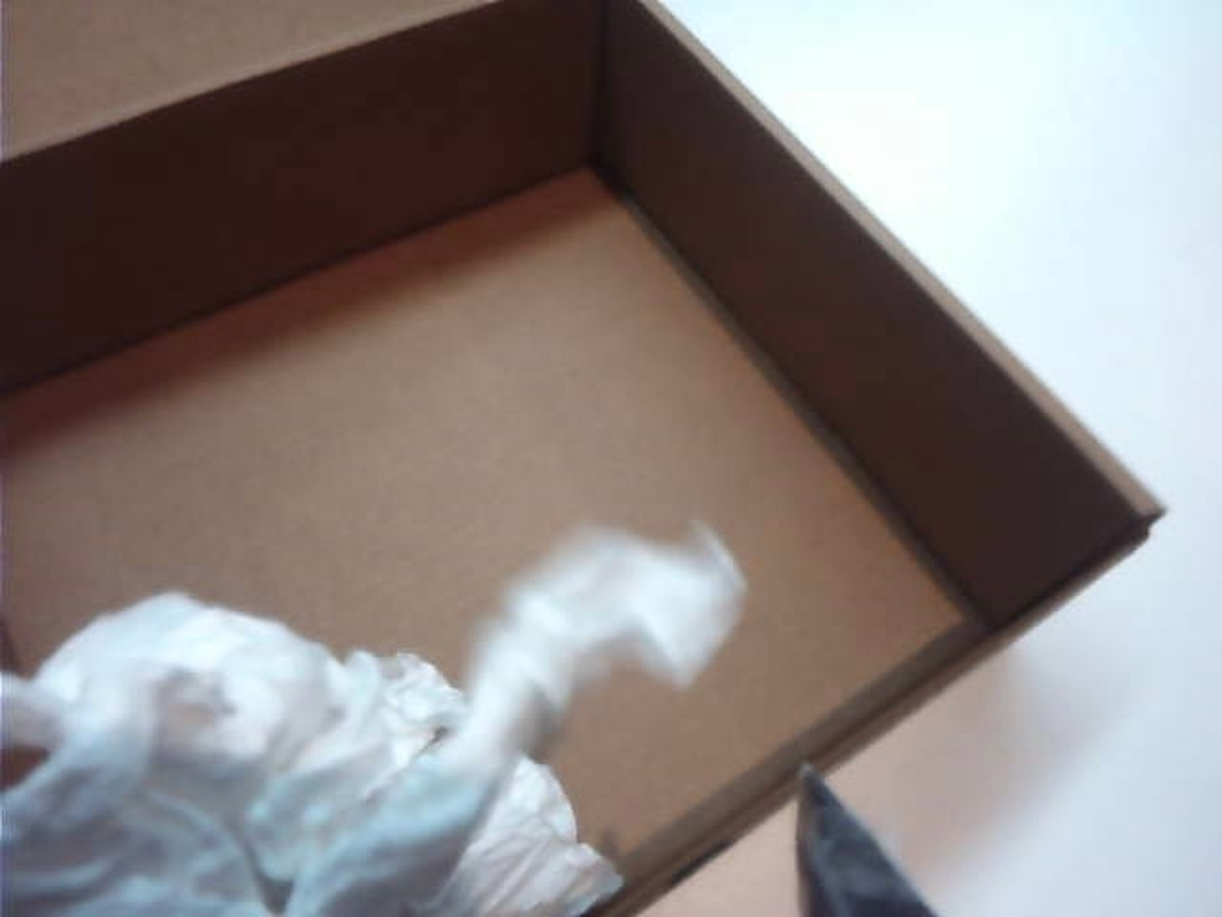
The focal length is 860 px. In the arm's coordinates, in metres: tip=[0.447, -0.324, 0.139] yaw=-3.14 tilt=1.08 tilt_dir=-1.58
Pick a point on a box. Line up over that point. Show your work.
Box: at (388, 295)
Spot straight below the gripper: (562, 889)
Gap right in the image ≈ -0.058 m
Gap up in the image ≈ 0.149 m
Image right, in the arm's axes = (cos(yaw), sin(yaw)) = (cos(-3.14), sin(-3.14)) = (-1.000, -0.002)
Image up, in the arm's axes = (-sin(yaw), cos(yaw)) = (0.002, -1.000)
Move = gap right × image right + gap up × image up = -0.058 × (-1.000, -0.002) + 0.149 × (0.002, -1.000) = (0.058, -0.149) m
Target = tip + move = (0.447, -0.324) + (0.058, -0.149) = (0.505, -0.473) m
Distance to move = √(0.058² + (-0.149)²) = 0.160 m
Lined up before the move (within 0.02 m)? 0.160 ≥ 0.02, so no
